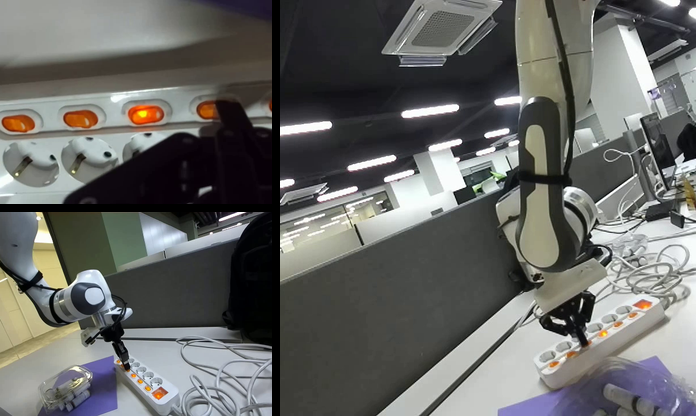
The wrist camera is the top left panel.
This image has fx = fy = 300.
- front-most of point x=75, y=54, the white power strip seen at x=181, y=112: the white power strip seen at x=181, y=112
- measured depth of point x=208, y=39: 190 millimetres
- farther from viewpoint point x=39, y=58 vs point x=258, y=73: point x=39, y=58
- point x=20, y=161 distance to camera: 218 millimetres
